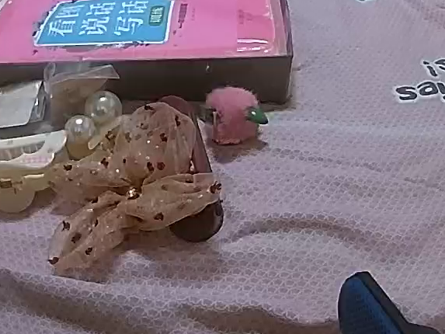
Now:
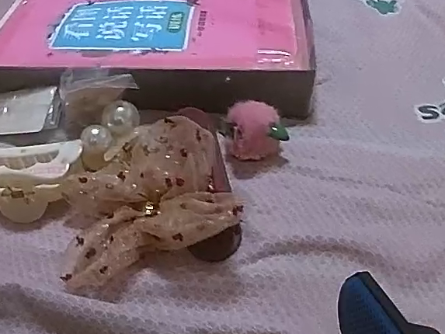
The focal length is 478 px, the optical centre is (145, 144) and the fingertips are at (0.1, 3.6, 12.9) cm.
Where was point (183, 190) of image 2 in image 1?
[164, 173]
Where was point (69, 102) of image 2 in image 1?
[53, 95]
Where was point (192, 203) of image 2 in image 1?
[173, 184]
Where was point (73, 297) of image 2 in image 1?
[61, 278]
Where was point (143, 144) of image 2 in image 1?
[125, 131]
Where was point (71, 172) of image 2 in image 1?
[57, 161]
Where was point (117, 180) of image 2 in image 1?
[101, 166]
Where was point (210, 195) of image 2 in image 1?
[190, 176]
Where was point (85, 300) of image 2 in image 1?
[72, 281]
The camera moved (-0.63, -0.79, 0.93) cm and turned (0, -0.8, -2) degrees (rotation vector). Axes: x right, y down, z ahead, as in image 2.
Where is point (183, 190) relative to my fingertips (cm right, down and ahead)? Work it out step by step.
Same point in image 1: (164, 173)
Lens distortion: small
With the camera's turn undone = (164, 173) rotated by (0, 0.8, 2) degrees = (170, 174)
Parallax in y = 174 - 190 = -16 px
Pixels from centre = 174 - 144 = 30 px
Depth = (focal length * move down - pixels from centre * move ahead) / parallax = (478 * (-0.79) - 30 * 0.93) / (-16) = (-377.62 - 27.9) / (-16) = -405.52 / (-16) = 25.3 cm
Right of the camera = (x - centre x) * depth / focal length = (183 - 145) * 25.3 / 478 = 2.0 cm
Down from the camera = (y - centre y) * depth / focal length = (190 - 144) * 25.3 / 478 = 2.4 cm
Offset = (right, down, depth) - fingertips = (2.0, 2.4, 25.3) - (0.1, 3.6, 12.9) = (1.9, -1.2, 12.4) cm
Between the fingers? no
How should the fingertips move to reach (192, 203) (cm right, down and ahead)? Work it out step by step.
Same point in image 1: (173, 184)
Lens distortion: small
With the camera's turn undone = (173, 184) rotated by (0, 0.8, 2) degrees = (178, 185)
Parallax in y = 185 - 203 = -18 px
Pixels from centre = 185 - 144 = 41 px
Depth = (focal length * move down - pixels from centre * move ahead) / parallax = (478 * (-0.79) - 41 * 0.93) / (-18) = (-377.62 - 38.13) / (-18) = -415.75 / (-18) = 23.1 cm
Right of the camera = (x - centre x) * depth / focal length = (192 - 145) * 23.1 / 478 = 2.3 cm
Down from the camera = (y - centre y) * depth / focal length = (203 - 144) * 23.1 / 478 = 2.9 cm
Offset = (right, down, depth) - fingertips = (2.3, 2.9, 23.1) - (0.1, 3.6, 12.9) = (2.2, -0.7, 10.2) cm
Between the fingers? no
